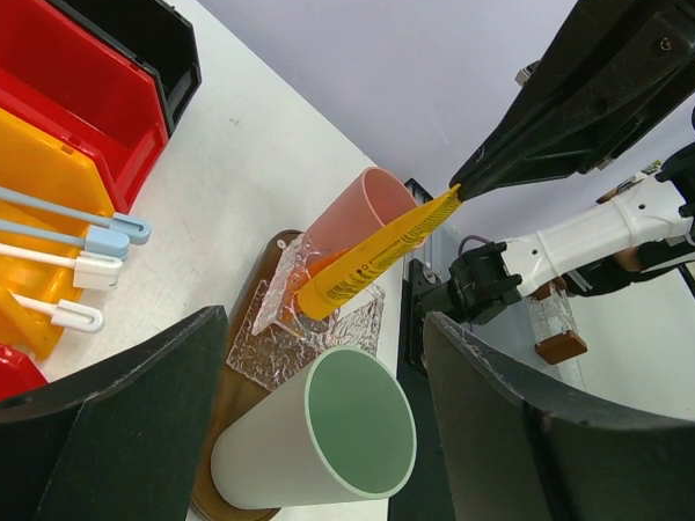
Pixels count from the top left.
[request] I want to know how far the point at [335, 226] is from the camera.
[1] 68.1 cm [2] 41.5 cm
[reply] [2]
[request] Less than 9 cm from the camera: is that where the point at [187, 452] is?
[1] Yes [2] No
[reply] [2]
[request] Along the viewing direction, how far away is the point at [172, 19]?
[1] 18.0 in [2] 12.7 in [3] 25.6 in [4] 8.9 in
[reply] [1]
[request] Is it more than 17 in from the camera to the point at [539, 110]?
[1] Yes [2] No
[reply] [2]
